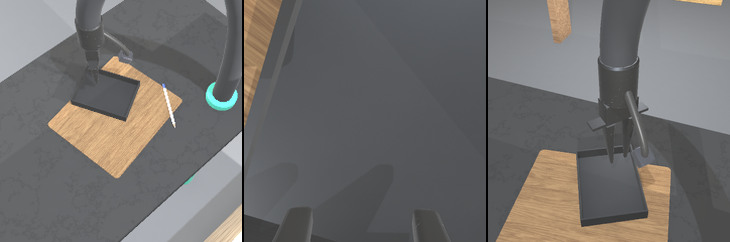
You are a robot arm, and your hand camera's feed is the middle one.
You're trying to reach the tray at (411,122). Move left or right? Hmm, right.
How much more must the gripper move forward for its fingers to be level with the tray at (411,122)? Around 35 mm forward.
